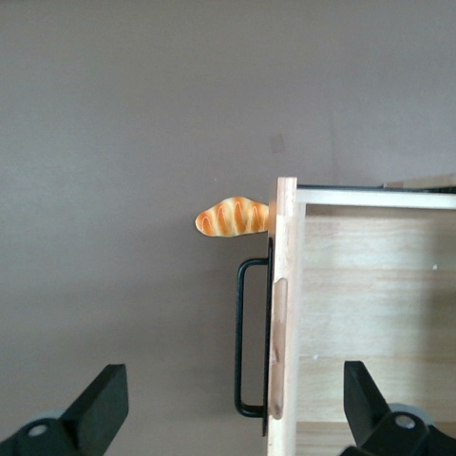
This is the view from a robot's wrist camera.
Looking at the gripper, is the toy near column 232, row 218 off to its left or its right?
Left
how far is the toy near column 232, row 218 in front of gripper along the direction its pointing
I need it in cm. No need to be exact.
About 43 cm
